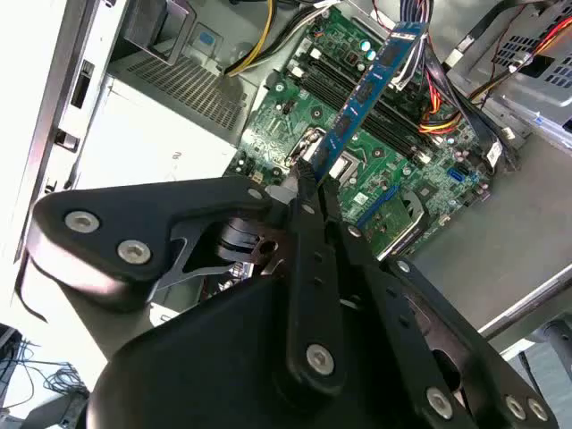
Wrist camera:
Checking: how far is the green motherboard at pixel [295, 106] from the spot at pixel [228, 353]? About 301 mm
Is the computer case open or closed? The computer case is open, with its insides exposed.
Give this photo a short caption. Gripper holding a memory stick over an open PC
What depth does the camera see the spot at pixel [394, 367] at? About 71 mm
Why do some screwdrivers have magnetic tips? A magnetic tip holds steel screws in place so they are less likely to drop.
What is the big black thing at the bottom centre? It is the robot's gripper, with black fingers and metal screws.
